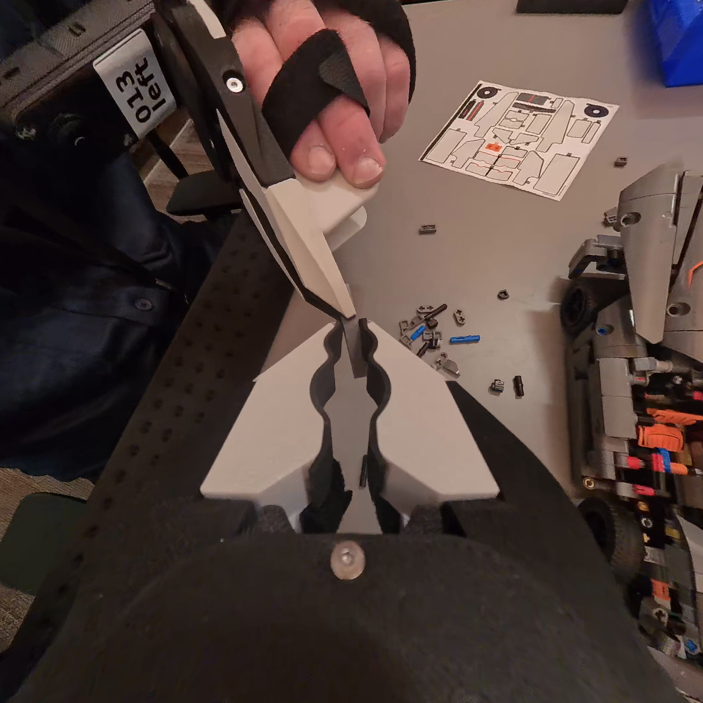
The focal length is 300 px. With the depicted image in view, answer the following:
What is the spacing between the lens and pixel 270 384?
0.09m

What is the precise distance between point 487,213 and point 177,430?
0.36 meters

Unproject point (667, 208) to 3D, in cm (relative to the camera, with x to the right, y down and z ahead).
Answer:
(18.1, -8.2, 17.2)

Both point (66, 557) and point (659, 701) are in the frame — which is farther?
point (66, 557)

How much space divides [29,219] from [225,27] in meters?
0.22

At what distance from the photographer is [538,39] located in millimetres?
395

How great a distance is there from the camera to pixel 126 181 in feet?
0.97

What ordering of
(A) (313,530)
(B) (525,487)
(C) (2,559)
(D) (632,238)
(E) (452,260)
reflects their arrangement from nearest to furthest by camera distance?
(B) (525,487)
(D) (632,238)
(A) (313,530)
(E) (452,260)
(C) (2,559)

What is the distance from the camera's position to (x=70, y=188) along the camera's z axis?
0.26 m

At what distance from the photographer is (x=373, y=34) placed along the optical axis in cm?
13.9

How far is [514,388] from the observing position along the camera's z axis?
239 millimetres

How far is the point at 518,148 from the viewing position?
333 millimetres

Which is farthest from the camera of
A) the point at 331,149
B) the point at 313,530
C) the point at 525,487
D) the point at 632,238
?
the point at 313,530

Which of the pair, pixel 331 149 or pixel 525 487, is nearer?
pixel 525 487

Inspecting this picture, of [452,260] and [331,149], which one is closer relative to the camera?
[331,149]

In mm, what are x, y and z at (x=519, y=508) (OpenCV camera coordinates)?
(34, 32, 61)

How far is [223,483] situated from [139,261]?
0.33 m

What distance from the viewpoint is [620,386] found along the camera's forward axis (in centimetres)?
18.1

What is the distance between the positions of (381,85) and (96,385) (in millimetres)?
319

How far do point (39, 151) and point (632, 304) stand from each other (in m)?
0.33

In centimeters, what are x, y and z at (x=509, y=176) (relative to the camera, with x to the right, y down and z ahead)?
(16.8, -18.5, 31.9)

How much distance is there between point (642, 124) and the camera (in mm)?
311
